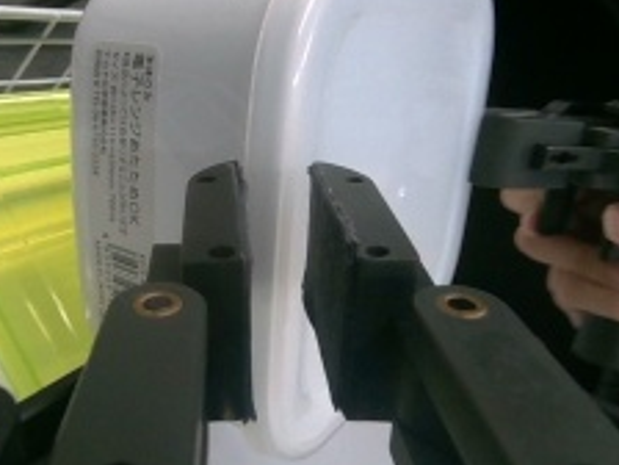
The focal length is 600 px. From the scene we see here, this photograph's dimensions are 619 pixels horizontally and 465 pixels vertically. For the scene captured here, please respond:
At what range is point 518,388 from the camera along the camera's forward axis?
0.215ft

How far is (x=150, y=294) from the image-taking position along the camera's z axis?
0.246 ft

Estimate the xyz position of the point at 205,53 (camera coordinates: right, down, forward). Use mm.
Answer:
(-24, -41, 136)

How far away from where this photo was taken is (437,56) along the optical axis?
0.609 ft

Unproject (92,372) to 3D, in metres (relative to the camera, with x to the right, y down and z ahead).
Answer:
(-0.023, 0.015, 0.061)

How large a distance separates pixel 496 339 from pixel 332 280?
0.028m

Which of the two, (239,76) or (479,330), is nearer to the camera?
(479,330)

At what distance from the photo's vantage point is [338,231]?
0.308ft

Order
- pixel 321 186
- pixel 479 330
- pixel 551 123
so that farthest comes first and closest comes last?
pixel 551 123 > pixel 321 186 > pixel 479 330

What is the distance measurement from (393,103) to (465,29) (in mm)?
36

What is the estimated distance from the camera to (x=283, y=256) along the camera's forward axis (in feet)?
0.419

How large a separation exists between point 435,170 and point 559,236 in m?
0.105

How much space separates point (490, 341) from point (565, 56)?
3.904 feet

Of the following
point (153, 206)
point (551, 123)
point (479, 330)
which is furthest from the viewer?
point (551, 123)

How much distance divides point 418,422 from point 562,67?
1183 mm

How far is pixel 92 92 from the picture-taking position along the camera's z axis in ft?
0.518

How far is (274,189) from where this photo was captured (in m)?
0.123

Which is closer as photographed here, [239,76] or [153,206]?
[239,76]

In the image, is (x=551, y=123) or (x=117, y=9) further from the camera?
(x=551, y=123)

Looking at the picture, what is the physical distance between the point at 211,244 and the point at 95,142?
0.092 metres

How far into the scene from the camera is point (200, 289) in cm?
8.1

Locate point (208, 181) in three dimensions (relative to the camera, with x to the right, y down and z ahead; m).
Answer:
(-0.019, -0.010, 0.112)

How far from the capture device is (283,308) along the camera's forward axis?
13.3 cm
